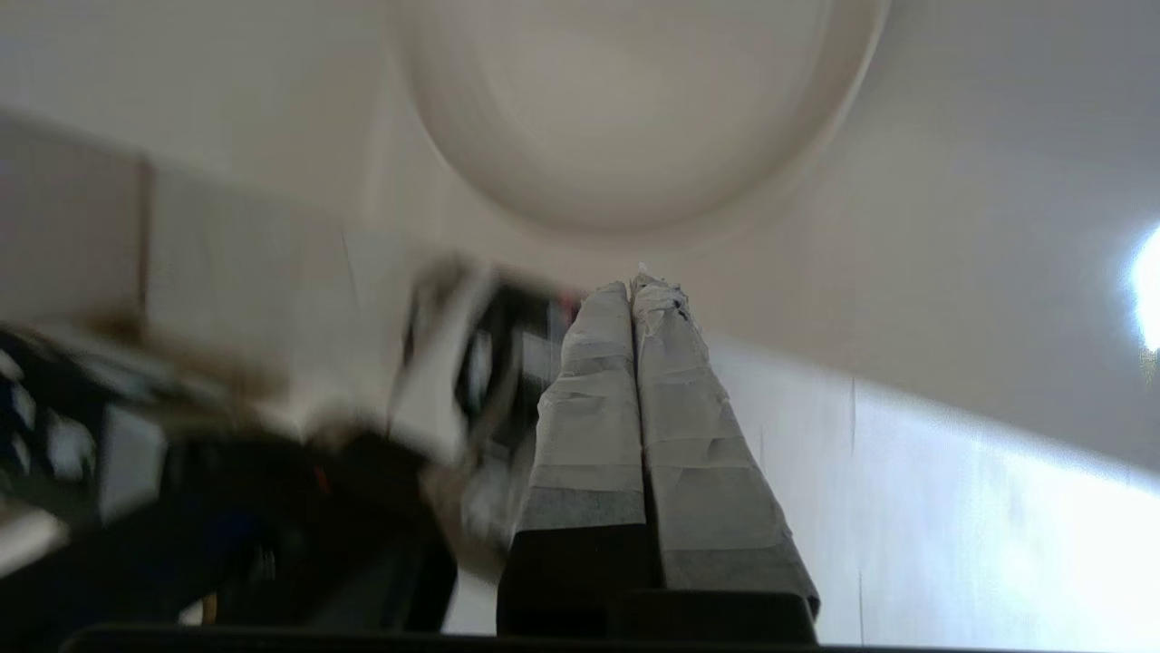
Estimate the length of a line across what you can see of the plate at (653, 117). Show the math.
True size ≈ 18.5 cm
Edge pixels: (421, 117), (836, 117)
Apparent size = 836 − 421 = 415 px
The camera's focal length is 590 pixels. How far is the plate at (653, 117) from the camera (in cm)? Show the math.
Depth = focal length × true size ÷ apparent size = 590 × 18.5 ÷ 415 = 26.3 cm
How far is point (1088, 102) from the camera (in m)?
0.210
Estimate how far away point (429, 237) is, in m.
0.296
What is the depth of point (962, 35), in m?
0.215
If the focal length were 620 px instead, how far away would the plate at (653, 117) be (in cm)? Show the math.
Depth = focal length × true size ÷ apparent size = 620 × 18.5 ÷ 415 = 27.6 cm
